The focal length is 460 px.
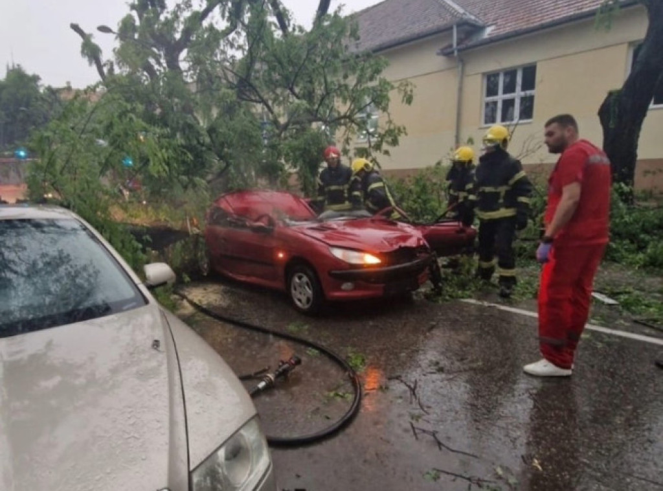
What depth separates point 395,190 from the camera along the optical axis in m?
10.0

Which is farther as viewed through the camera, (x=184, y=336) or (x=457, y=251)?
(x=457, y=251)

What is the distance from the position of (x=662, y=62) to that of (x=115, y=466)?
34.9 feet

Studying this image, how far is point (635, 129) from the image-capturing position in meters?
9.03

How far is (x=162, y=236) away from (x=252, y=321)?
2.52 meters

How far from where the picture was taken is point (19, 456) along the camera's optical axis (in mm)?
1368

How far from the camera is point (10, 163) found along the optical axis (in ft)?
36.0

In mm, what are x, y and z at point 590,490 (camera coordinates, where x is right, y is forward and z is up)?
(1348, 2400, -1274)

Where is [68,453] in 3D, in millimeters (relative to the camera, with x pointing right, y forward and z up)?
(-799, 1401, -632)

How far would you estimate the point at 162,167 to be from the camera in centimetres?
497

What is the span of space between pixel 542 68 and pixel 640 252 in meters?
8.51

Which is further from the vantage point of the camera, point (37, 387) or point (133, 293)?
point (133, 293)

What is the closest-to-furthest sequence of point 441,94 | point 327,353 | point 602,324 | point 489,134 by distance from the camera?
point 327,353
point 602,324
point 489,134
point 441,94

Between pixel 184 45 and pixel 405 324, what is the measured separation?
24.4ft

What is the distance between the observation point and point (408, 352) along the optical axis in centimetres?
415

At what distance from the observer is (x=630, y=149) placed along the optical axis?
9.12 meters

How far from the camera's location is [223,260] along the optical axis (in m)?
6.25

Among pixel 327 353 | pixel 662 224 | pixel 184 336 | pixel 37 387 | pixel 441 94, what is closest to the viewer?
pixel 37 387

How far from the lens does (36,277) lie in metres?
2.42

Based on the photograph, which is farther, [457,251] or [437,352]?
[457,251]

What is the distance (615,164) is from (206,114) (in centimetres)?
799

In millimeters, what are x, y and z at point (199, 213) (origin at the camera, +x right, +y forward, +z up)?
(-1988, 6914, 481)

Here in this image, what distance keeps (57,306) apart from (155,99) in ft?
19.2
